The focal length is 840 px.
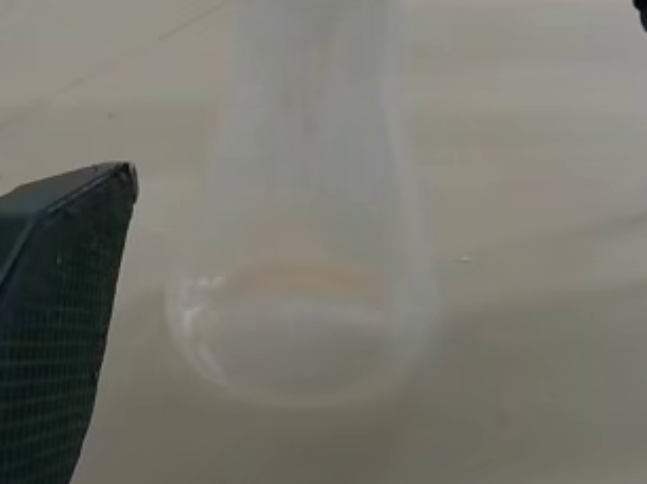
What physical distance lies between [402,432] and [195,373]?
5.9 cm

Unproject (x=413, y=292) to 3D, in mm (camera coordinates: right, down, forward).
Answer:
(29, 15, 265)

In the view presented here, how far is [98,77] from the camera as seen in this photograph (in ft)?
1.376

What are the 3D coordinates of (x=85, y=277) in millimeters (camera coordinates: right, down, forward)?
(-24, 3, 87)

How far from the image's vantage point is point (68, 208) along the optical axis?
81 millimetres

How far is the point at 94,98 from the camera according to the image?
1.305 ft

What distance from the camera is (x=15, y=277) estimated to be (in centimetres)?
7.0

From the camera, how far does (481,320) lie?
0.263 meters

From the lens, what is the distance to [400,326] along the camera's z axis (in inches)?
10.20

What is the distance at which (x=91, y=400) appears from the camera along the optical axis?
3.52 inches

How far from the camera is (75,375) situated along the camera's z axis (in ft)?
0.271

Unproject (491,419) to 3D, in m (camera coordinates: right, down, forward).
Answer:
(0.046, 0.048, 0.233)

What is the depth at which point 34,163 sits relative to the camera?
34.6 centimetres
